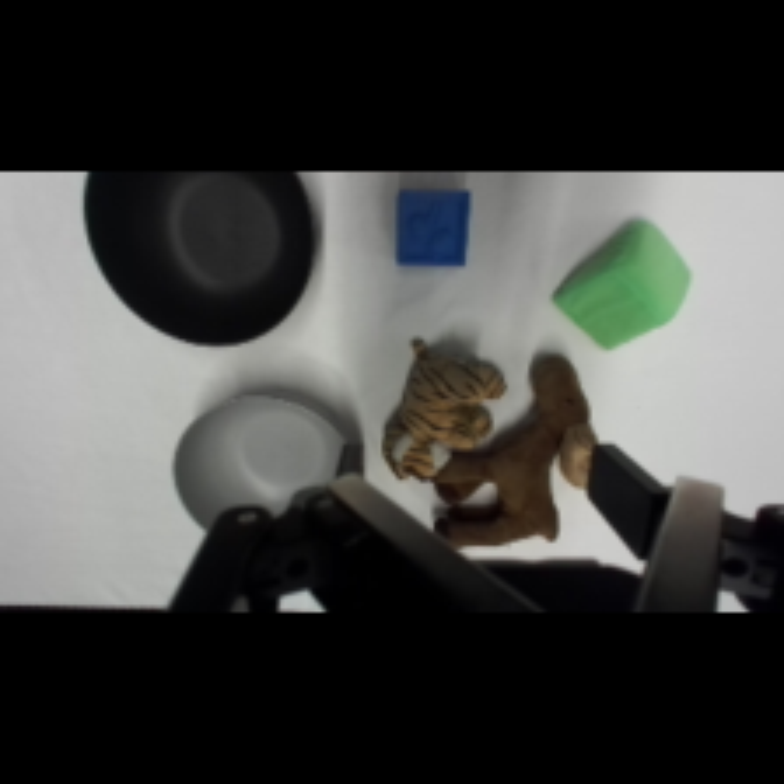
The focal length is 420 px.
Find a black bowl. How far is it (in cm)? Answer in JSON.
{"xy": [201, 257], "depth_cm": 38.9}
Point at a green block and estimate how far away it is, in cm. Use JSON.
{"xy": [638, 281], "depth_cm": 35.5}
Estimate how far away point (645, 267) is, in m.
0.36
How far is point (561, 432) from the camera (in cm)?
40.7
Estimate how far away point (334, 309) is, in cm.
40.9
